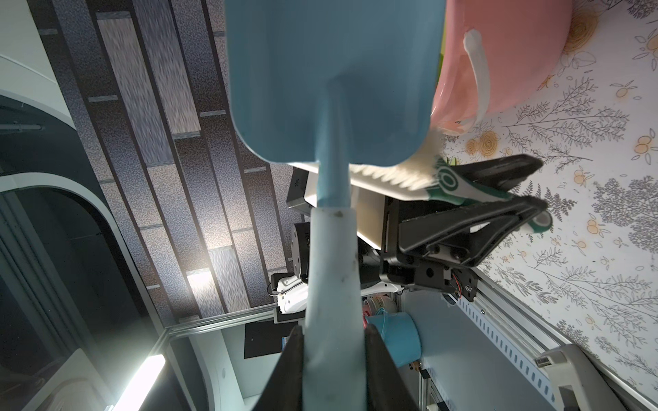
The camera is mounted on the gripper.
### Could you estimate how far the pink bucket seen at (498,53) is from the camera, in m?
Somewhere near 0.250 m.

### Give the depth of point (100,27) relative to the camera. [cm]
Looks like 58.3 cm.

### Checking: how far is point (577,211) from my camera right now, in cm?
The camera is 29.9 cm from point (577,211).

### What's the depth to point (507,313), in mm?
Close to 439 mm.

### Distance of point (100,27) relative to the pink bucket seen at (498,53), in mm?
Estimated: 880 mm.

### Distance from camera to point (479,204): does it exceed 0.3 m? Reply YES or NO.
NO

